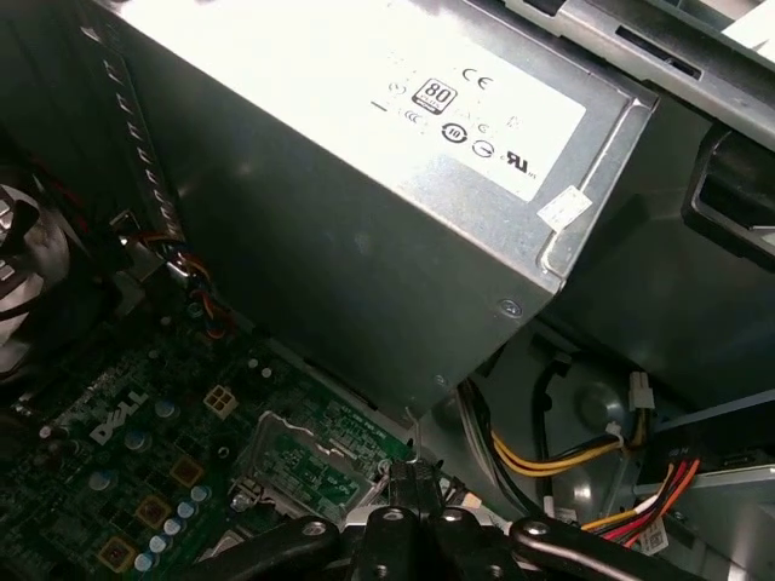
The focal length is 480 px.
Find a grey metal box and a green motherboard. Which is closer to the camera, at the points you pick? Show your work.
Grey metal box: pixel (365, 156), depth ≈ 11.2 cm
Green motherboard: pixel (182, 441), depth ≈ 20.7 cm
Comparison: 11.2 < 20.7
Closer: grey metal box
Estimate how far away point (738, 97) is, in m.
0.133
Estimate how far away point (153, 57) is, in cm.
12.3
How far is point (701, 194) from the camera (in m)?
0.130
